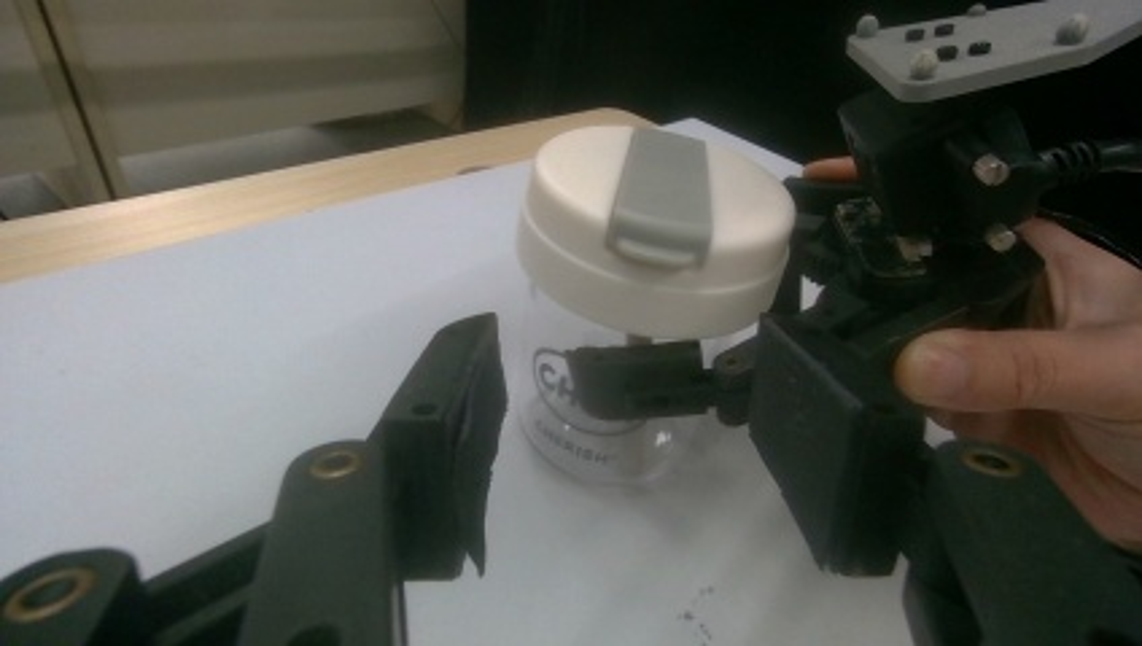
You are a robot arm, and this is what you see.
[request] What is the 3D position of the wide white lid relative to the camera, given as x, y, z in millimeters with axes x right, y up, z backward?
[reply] (25, 8, -152)
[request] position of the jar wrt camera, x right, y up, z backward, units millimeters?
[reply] (21, 27, -146)
